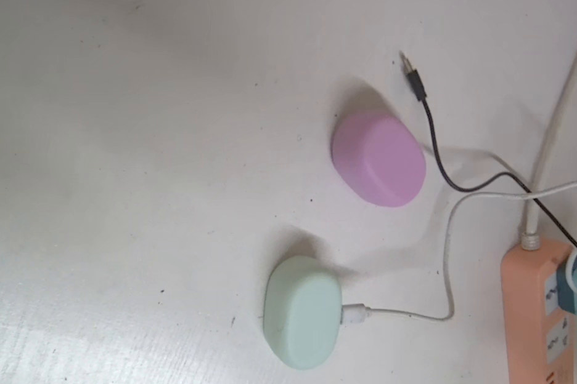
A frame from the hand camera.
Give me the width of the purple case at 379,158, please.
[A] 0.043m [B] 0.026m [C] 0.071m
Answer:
A
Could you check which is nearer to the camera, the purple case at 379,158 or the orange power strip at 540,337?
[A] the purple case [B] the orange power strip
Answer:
A
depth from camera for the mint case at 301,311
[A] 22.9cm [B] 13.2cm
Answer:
A
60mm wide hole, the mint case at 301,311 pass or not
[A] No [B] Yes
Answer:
B
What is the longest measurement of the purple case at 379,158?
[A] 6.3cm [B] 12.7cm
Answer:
A
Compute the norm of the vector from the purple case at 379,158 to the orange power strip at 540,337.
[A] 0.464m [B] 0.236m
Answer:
B
